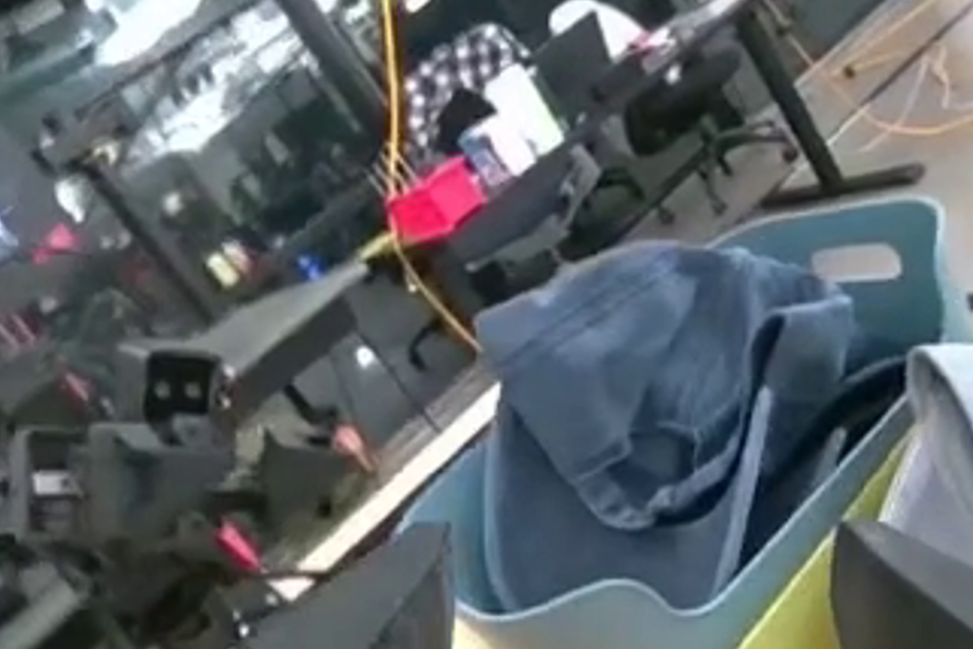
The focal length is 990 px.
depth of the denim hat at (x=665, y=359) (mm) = 478
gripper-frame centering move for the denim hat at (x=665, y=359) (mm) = right 38; down 98
